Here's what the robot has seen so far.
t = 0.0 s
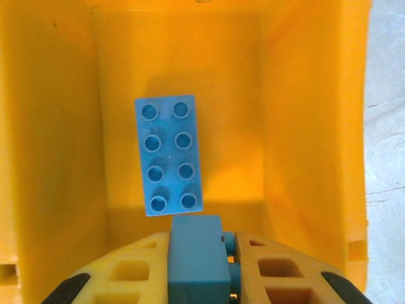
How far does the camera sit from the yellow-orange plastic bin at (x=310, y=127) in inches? 4.1 inches.
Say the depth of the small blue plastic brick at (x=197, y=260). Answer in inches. 3.0 inches.
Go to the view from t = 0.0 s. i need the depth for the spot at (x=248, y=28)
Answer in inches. 5.7 inches.
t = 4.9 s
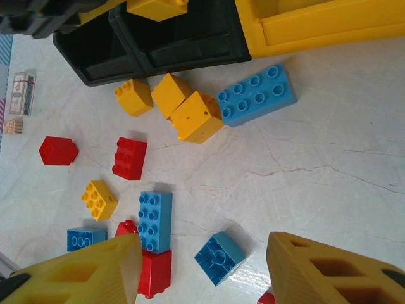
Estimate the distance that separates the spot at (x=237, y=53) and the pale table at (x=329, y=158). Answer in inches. 4.5 inches.
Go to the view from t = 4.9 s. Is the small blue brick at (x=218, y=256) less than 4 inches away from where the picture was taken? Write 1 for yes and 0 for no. 0
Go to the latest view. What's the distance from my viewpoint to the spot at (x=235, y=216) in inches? 9.2 inches.
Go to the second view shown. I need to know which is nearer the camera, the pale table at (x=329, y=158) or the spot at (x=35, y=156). The pale table at (x=329, y=158).
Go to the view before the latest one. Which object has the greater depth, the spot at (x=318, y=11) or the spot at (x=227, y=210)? The spot at (x=227, y=210).
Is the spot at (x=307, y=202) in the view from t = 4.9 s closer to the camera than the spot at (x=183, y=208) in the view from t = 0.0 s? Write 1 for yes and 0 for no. 0
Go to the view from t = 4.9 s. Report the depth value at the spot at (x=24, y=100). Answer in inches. 19.5 inches.
